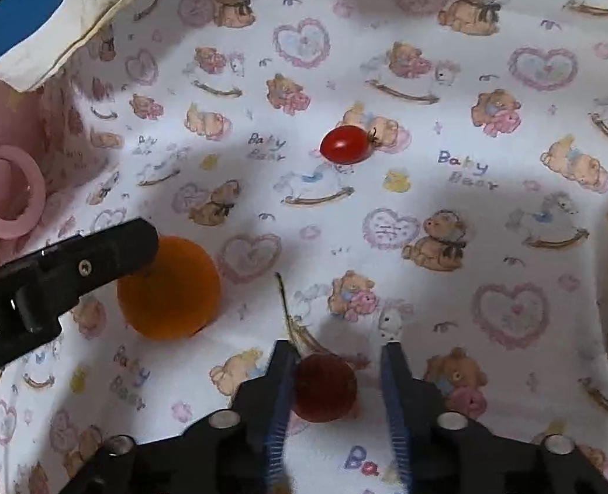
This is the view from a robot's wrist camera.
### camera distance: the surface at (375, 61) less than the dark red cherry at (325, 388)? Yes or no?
No

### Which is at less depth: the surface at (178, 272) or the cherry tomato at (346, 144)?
surface at (178, 272)

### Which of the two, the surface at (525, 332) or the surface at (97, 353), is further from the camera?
surface at (97, 353)

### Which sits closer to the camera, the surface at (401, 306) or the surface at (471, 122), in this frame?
surface at (401, 306)

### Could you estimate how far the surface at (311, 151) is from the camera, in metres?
0.226

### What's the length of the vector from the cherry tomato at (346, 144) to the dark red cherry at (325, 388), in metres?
0.139

